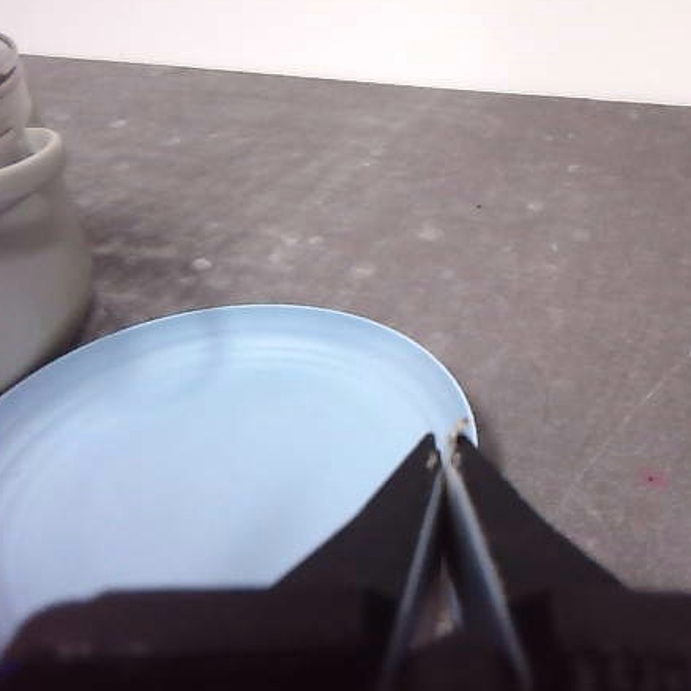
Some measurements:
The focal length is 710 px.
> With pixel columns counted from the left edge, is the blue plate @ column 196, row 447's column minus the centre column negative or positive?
Negative.
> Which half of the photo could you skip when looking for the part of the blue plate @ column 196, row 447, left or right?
Right.
